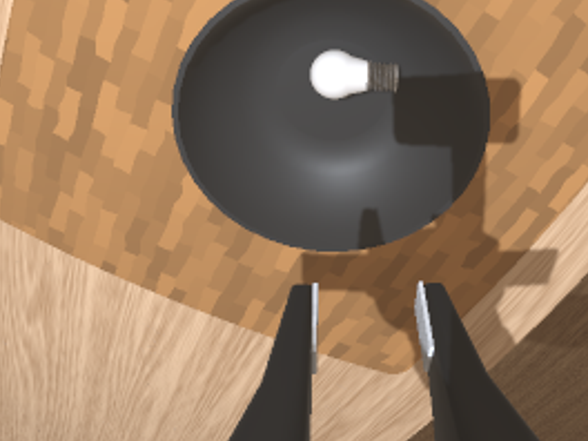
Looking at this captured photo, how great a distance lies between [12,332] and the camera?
1.458 feet

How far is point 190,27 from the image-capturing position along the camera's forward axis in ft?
0.821

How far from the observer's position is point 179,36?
254mm

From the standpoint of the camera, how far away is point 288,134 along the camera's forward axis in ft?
0.917

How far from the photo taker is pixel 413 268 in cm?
34.0

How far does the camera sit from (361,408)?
1.494 feet

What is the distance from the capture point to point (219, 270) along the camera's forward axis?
35.6 cm

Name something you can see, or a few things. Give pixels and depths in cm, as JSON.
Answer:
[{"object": "bowl", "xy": [321, 145], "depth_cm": 28.2}, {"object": "bulb", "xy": [350, 74], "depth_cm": 23.4}]

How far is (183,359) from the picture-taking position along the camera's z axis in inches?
16.89
